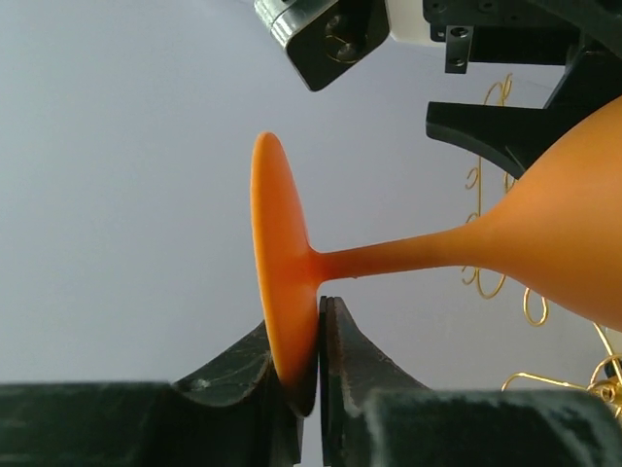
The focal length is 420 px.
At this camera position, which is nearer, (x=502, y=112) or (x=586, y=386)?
(x=502, y=112)

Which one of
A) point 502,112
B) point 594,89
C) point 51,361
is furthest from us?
point 51,361

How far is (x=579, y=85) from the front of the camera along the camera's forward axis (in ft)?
0.47

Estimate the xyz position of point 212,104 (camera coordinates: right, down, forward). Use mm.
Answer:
(-151, -199, 657)

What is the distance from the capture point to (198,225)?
633 millimetres

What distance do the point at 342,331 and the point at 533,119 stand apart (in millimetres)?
118

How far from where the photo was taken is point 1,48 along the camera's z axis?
25.06 inches

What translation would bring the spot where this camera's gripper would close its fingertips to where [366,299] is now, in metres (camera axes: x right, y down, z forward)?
(0.090, 0.081, 0.527)

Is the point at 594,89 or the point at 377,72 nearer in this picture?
the point at 594,89

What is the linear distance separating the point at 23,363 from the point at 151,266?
0.666ft

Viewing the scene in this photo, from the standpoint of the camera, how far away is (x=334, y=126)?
0.68 meters

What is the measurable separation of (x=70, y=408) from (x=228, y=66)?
697mm

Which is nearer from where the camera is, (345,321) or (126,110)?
(345,321)

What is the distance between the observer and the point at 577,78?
5.57 inches

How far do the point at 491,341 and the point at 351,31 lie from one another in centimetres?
65.1

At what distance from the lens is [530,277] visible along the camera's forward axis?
100 mm

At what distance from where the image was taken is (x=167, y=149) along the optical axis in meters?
0.64

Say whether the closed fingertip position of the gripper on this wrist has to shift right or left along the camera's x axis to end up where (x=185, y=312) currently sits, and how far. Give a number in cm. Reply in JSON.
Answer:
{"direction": "left", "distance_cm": 18.3}

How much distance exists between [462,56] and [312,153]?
20.78 inches

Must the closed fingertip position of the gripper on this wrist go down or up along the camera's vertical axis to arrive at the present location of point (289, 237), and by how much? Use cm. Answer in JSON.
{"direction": "up", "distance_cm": 2.5}

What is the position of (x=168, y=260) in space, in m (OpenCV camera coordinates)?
(-0.206, 0.039, 0.622)

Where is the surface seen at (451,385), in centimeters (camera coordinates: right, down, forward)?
(22.8, 24.7, 66.0)

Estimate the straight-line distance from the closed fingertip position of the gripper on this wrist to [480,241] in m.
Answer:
0.07

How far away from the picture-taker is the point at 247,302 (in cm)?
62.7

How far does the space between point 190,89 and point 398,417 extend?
69.3 cm

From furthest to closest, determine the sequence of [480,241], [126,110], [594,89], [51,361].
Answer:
1. [126,110]
2. [51,361]
3. [594,89]
4. [480,241]

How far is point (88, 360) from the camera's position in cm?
59.0
